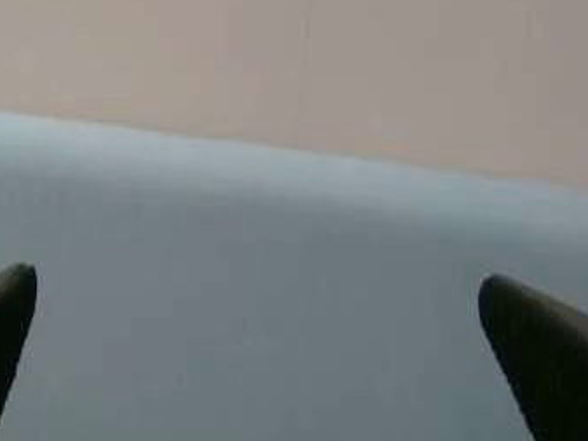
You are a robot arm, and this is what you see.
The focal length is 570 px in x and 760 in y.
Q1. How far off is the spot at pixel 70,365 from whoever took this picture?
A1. Around 622 mm

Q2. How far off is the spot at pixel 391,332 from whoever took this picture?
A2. Around 659 mm

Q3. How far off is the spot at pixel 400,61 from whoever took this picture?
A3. Around 741 mm

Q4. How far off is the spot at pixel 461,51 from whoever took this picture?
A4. Around 747 mm

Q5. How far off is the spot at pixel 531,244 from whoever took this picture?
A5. Around 662 mm

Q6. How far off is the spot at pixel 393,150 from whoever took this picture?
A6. Around 763 mm

